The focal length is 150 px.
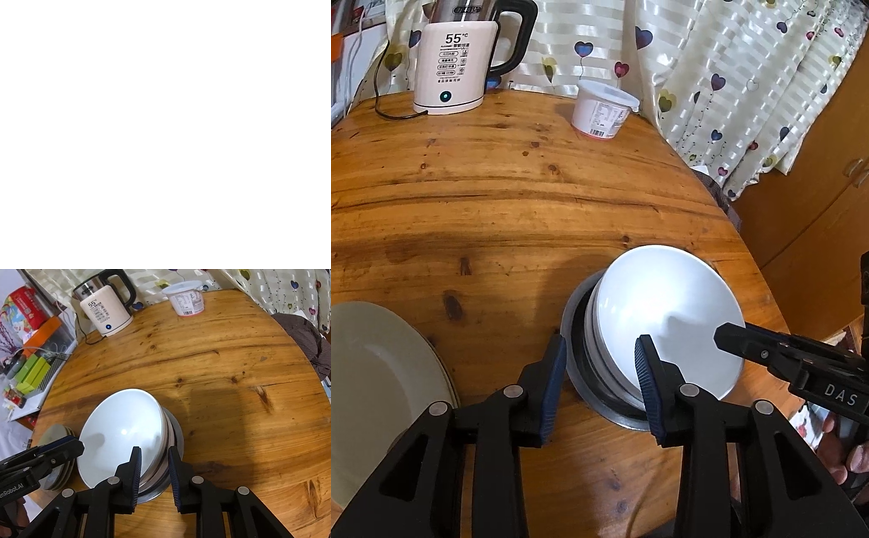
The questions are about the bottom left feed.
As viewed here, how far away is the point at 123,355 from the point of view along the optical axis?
0.367 meters

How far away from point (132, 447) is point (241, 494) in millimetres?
133

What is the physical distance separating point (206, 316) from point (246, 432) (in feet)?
1.073

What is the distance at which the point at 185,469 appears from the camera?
0.090 m

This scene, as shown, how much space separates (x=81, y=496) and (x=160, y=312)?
0.546 m

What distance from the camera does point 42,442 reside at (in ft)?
0.851

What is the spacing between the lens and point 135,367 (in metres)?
0.318

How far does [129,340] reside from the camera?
1.348 ft

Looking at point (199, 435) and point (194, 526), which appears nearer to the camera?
point (194, 526)

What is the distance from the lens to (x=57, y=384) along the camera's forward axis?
465mm

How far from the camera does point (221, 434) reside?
18.0 centimetres

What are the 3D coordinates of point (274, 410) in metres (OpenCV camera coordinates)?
(0.149, 0.007, 0.167)

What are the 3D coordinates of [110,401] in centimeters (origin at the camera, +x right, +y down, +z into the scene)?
(-6.3, -0.3, 16.8)

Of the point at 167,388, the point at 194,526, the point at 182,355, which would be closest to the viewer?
the point at 194,526

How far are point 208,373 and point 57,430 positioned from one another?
1.027 feet

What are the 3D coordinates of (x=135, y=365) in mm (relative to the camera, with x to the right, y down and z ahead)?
(-66, -84, 322)

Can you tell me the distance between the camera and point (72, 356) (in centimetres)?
55.8

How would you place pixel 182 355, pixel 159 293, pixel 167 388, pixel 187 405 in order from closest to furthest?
1. pixel 187 405
2. pixel 167 388
3. pixel 182 355
4. pixel 159 293

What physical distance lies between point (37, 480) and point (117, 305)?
21.33 inches

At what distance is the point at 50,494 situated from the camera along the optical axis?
21.0 cm

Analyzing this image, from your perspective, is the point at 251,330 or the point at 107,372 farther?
the point at 107,372

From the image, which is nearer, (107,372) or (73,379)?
(107,372)

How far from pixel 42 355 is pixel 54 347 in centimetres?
9.0
